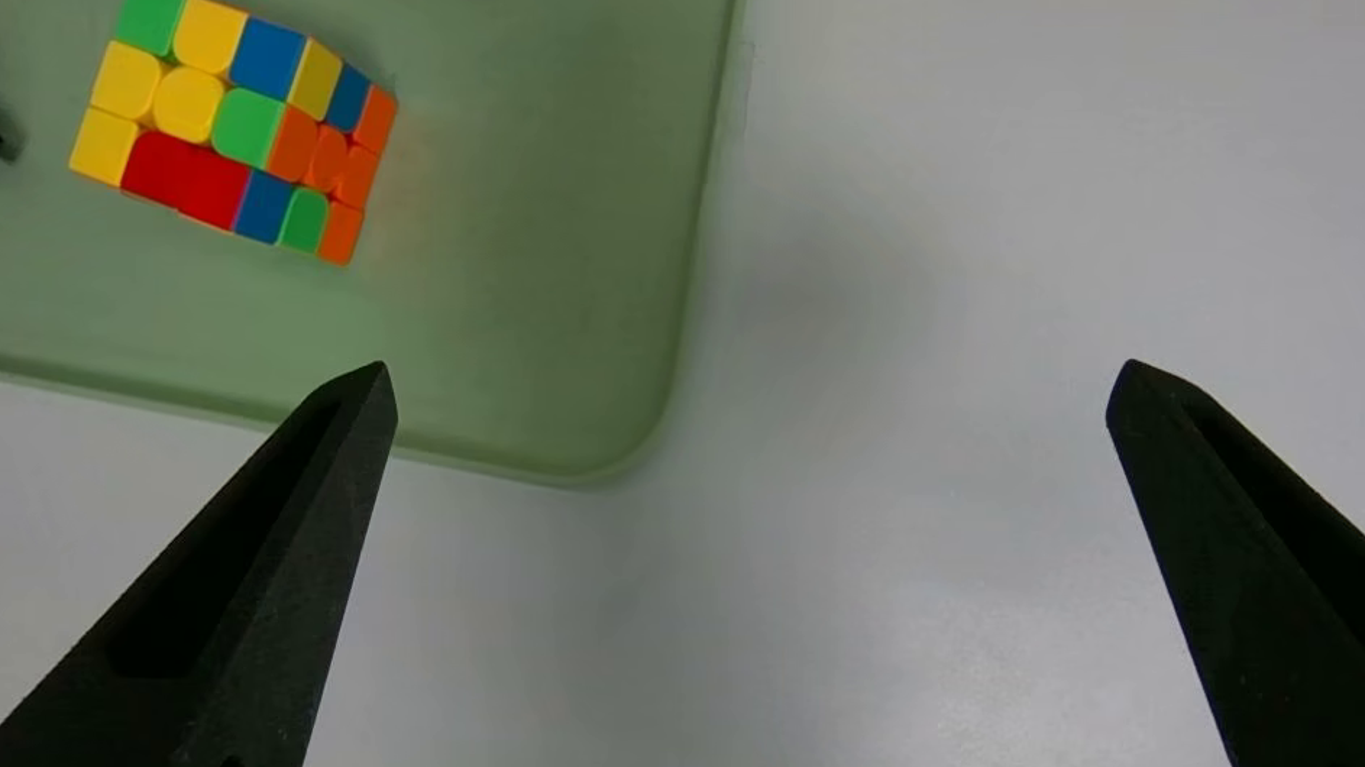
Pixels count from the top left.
The multicoloured puzzle cube has a width of 5.4 centimetres.
Between the multicoloured puzzle cube at pixel (232, 125) and the pale green tray at pixel (6, 269), the distance is 13.8 centimetres.
